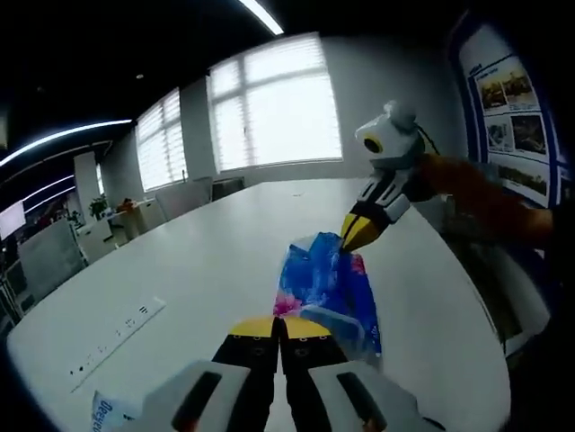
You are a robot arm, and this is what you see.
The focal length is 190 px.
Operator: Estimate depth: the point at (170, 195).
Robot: 1.234 m
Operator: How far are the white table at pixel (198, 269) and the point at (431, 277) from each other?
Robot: 0.495 m
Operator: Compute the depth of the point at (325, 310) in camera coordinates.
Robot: 0.134 m
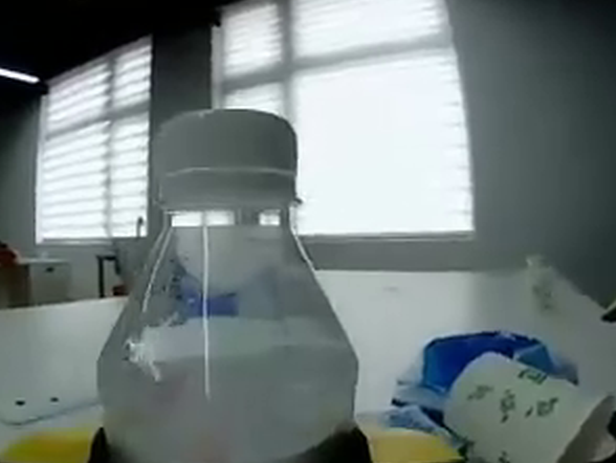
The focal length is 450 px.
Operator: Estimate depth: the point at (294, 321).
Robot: 0.087 m
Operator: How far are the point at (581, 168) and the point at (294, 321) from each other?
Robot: 2.516 m
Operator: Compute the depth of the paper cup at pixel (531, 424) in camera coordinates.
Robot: 0.180 m
